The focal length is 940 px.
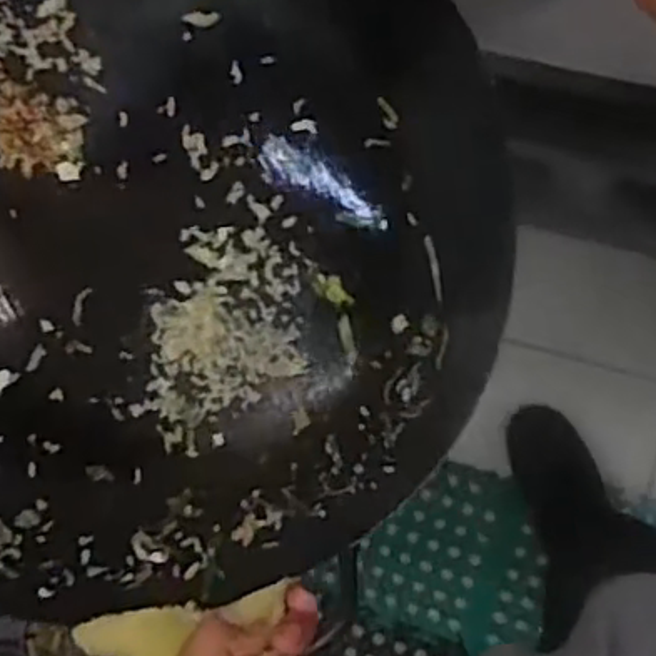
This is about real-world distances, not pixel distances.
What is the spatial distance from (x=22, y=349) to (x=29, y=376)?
0.017 m

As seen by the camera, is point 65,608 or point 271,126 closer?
point 65,608

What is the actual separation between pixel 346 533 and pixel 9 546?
186 millimetres

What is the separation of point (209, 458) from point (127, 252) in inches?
5.83

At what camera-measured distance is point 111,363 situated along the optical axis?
609 millimetres

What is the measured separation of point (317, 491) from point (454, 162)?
211mm

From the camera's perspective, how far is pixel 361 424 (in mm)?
565

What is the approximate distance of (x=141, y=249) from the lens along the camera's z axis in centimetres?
62.5

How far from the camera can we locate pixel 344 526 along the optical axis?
53.1 cm

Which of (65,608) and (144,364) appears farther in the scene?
(144,364)

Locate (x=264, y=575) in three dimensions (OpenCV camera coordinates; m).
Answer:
(-0.035, 0.134, 0.523)

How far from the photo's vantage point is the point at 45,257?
61.5 centimetres

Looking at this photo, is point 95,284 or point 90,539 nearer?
point 90,539

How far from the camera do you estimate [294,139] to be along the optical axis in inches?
24.24

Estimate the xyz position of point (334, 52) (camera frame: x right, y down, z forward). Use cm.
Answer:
(0.4, -17.5, 59.2)

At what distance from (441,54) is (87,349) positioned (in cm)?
28.9

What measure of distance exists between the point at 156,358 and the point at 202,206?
0.344ft

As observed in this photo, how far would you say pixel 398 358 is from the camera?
0.575m

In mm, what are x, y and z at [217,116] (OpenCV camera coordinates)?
(-73, -141, 621)

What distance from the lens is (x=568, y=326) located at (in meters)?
1.471

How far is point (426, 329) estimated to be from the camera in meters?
0.568
